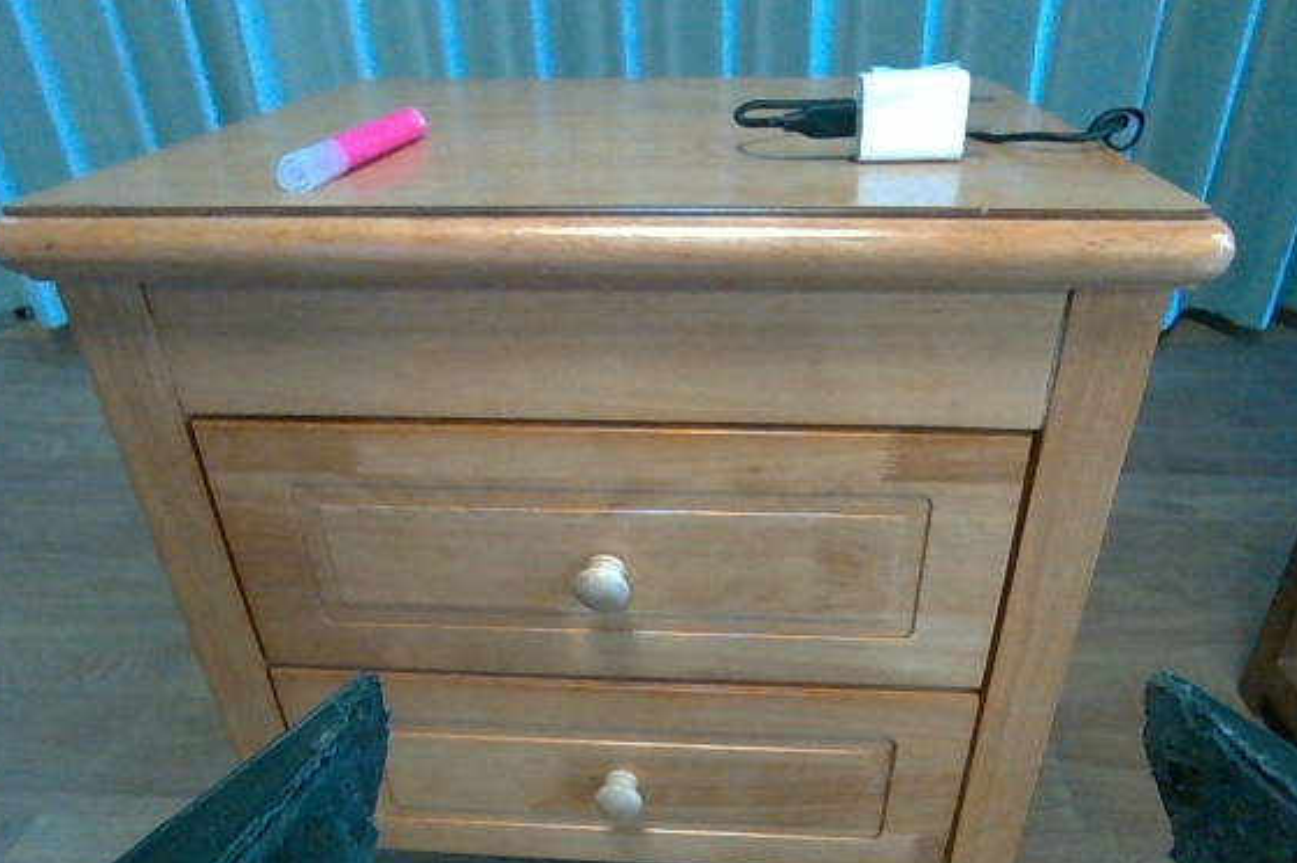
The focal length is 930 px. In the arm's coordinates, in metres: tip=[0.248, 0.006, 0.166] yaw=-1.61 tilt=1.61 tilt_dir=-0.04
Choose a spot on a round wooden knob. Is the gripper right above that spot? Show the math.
Round wooden knob: pixel (604, 585)
Spot straight below the gripper: below the picture
Gap right in the picture: about -0.047 m
Gap up in the picture: about 0.269 m
Picture right, in the arm's axes = (cos(yaw), sin(yaw)) = (cos(-1.61), sin(-1.61)) = (-0.039, -0.999)
Picture up, in the arm's axes = (-sin(yaw), cos(yaw)) = (0.999, -0.039)
Move = gap right * picture right + gap up * picture up = -0.047 * (-0.039, -0.999) + 0.269 * (0.999, -0.039) = (0.271, 0.036) m
New position = tip + move = (0.248, 0.006) + (0.271, 0.036) = (0.519, 0.042) m
Length of the move = sqrt(0.271^2 + 0.036^2) = 0.273 m
Lined up (within 0.02 m)? 0.273 >= 0.02, so no
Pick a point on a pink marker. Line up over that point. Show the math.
Pink marker: pixel (314, 165)
Spot straight below the gripper: below the picture
Gap right in the picture: about -0.156 m
Gap up in the picture: about 0.313 m
Picture right, in the arm's axes = (cos(yaw), sin(yaw)) = (cos(-1.61), sin(-1.61)) = (-0.039, -0.999)
Picture up, in the arm's axes = (-sin(yaw), cos(yaw)) = (0.999, -0.039)
Move = gap right * picture right + gap up * picture up = -0.156 * (-0.039, -0.999) + 0.313 * (0.999, -0.039) = (0.319, 0.144) m
New position = tip + move = (0.248, 0.006) + (0.319, 0.144) = (0.567, 0.150) m
Length of the move = sqrt(0.319^2 + 0.144^2) = 0.350 m
Already lined up (within 0.02 m)? 0.350 >= 0.02, so no
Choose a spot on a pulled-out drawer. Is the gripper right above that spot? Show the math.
Pulled-out drawer: pixel (504, 764)
Spot straight below the gripper: below the picture
Gap right in the picture: about -0.114 m
Gap up in the picture: about 0.303 m
Picture right, in the arm's axes = (cos(yaw), sin(yaw)) = (cos(-1.61), sin(-1.61)) = (-0.039, -0.999)
Picture up, in the arm's axes = (-sin(yaw), cos(yaw)) = (0.999, -0.039)
Move = gap right * picture right + gap up * picture up = -0.114 * (-0.039, -0.999) + 0.303 * (0.999, -0.039) = (0.307, 0.102) m
New position = tip + move = (0.248, 0.006) + (0.307, 0.102) = (0.555, 0.108) m
Length of the move = sqrt(0.307^2 + 0.102^2) = 0.324 m
Lined up (within 0.02 m)? 0.324 >= 0.02, so no
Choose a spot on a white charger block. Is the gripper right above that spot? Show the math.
White charger block: pixel (913, 110)
Spot straight below the gripper: below the picture
Gap right in the picture: about 0.093 m
Gap up in the picture: about 0.346 m
Picture right, in the arm's axes = (cos(yaw), sin(yaw)) = (cos(-1.61), sin(-1.61)) = (-0.039, -0.999)
Picture up, in the arm's axes = (-sin(yaw), cos(yaw)) = (0.999, -0.039)
Move = gap right * picture right + gap up * picture up = 0.093 * (-0.039, -0.999) + 0.346 * (0.999, -0.039) = (0.342, -0.106) m
New position = tip + move = (0.248, 0.006) + (0.342, -0.106) = (0.590, -0.100) m
Length of the move = sqrt(0.342^2 + (-0.106)^2) = 0.358 m
Lined up (within 0.02 m)? 0.358 >= 0.02, so no
